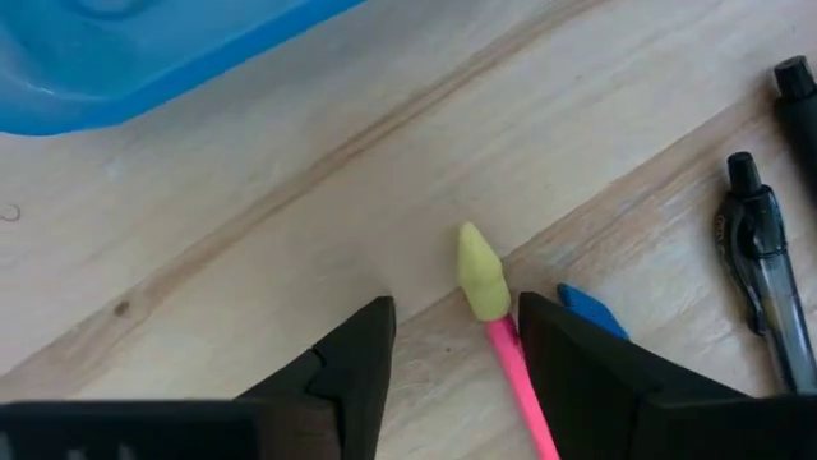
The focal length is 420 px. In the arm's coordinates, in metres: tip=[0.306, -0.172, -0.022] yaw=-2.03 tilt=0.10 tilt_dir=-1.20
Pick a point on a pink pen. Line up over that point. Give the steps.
Pink pen: at (506, 335)
Going straight down, the gripper lands at: (450, 307)
Error right in the picture ≈ 0.011 m
Error up in the picture ≈ -0.001 m
Picture right, in the arm's axes = (cos(yaw), sin(yaw)) = (cos(-2.03), sin(-2.03)) = (-0.443, -0.896)
Picture up, in the arm's axes = (-sin(yaw), cos(yaw)) = (0.896, -0.443)
Move = error right × picture right + error up × picture up = 0.011 × (-0.443, -0.896) + (-0.001) × (0.896, -0.443) = (-0.006, -0.009) m
Goal = tip + move = (0.306, -0.172) + (-0.006, -0.009) = (0.300, -0.181) m
Distance to move = √((-0.006)² + (-0.009)²) = 0.011 m
Lined up to begin with (within 0.02 m)? 0.011 < 0.02, so yes
